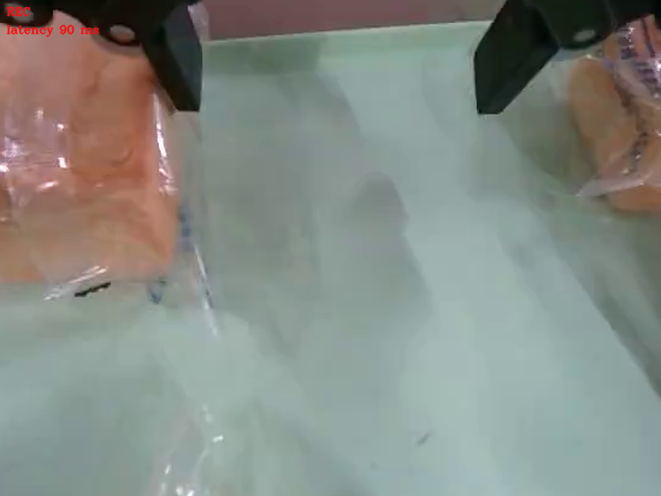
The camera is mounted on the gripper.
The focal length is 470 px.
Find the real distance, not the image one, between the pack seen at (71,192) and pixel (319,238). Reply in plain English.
approx 7.8cm
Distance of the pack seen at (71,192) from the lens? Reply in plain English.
Maybe 13.3cm.
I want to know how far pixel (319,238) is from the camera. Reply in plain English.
I'd estimate 16.2cm.
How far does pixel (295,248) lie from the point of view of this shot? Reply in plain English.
15.8cm or so.
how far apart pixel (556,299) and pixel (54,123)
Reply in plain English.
17.1cm or so.
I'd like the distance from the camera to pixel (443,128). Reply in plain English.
That's 19.9cm.
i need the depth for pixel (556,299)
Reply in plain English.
I'd estimate 16.4cm.
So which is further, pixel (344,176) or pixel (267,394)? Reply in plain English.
It's pixel (344,176).
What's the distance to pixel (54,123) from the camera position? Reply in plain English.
That's 13.4cm.
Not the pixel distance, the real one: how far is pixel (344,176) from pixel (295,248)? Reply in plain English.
That's roughly 3.8cm.
